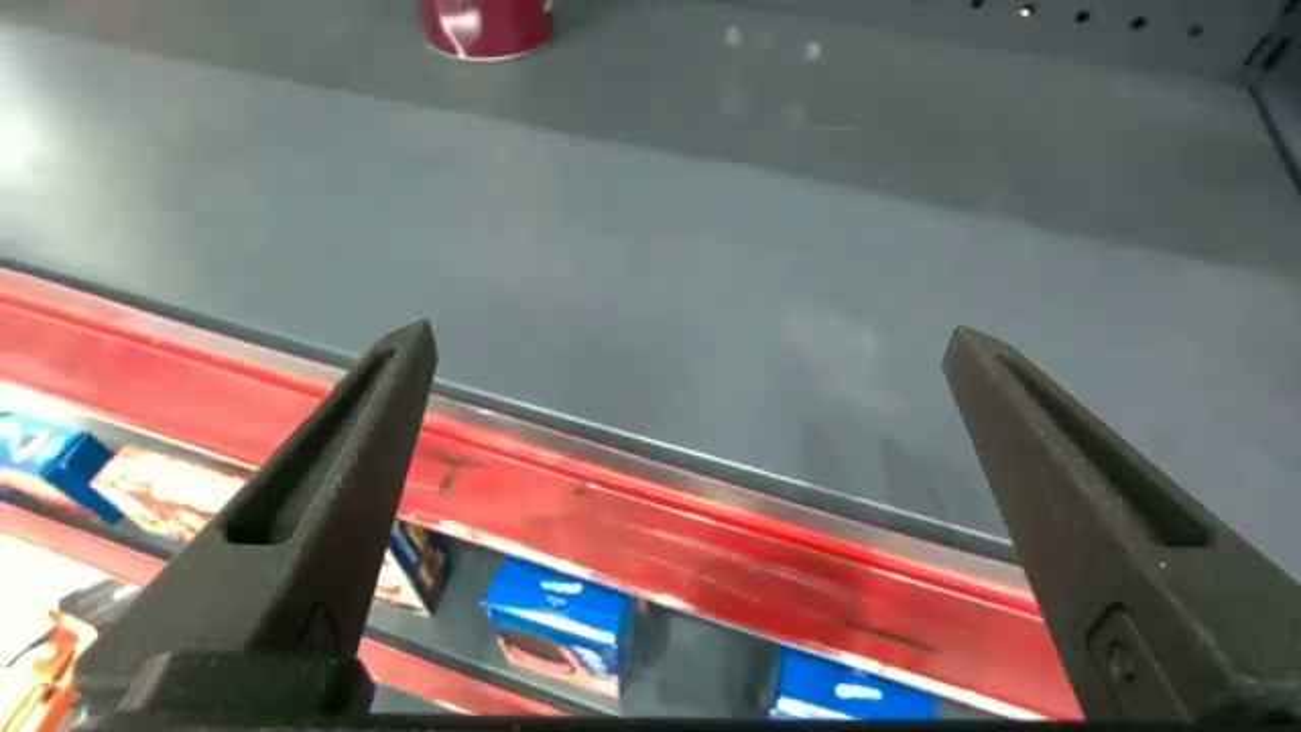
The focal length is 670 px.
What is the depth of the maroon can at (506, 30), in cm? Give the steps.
Real span ≈ 6.8 cm
Endpoints: (425, 30), (551, 30)
Span in the image = 551 - 425 = 126 px
Depth = focal length * real span / span in the image = 670 * 6.8 / 126 = 36.2 cm
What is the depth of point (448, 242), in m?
0.264
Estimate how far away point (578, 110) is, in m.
0.328
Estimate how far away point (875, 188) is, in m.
0.295
